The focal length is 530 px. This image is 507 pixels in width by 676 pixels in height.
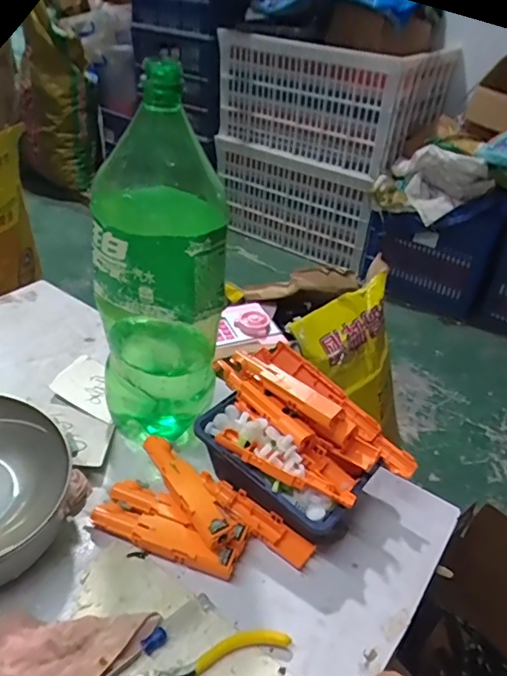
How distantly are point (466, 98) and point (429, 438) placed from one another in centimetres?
94.1

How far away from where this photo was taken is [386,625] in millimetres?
387

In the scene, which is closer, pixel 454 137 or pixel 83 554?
pixel 83 554

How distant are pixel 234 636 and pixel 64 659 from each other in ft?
0.365

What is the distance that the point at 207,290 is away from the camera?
411mm

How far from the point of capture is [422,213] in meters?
1.650

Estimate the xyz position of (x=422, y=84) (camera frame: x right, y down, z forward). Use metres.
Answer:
(0.495, -0.742, 1.543)

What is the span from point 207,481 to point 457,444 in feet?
3.786

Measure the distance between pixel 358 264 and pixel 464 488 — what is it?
0.915 meters

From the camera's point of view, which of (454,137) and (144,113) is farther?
(454,137)

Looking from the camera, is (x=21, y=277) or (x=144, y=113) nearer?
(x=144, y=113)

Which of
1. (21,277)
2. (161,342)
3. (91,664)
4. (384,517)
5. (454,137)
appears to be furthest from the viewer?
(454,137)

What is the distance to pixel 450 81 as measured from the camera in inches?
62.88

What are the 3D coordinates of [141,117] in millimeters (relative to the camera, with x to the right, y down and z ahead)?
(-79, -155, 372)

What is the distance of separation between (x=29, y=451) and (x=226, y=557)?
0.575ft

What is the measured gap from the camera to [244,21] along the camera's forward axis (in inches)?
68.28

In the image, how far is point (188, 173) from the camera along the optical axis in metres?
0.397

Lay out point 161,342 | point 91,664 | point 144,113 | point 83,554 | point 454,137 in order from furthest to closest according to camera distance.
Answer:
point 454,137 > point 161,342 > point 83,554 > point 144,113 > point 91,664

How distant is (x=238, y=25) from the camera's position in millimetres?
1762

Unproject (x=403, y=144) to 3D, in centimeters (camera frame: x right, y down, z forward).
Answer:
(45.7, -59.0, 160.7)

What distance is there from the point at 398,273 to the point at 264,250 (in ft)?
1.838

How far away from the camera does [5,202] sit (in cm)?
103.0

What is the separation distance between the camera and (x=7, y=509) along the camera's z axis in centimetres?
39.4
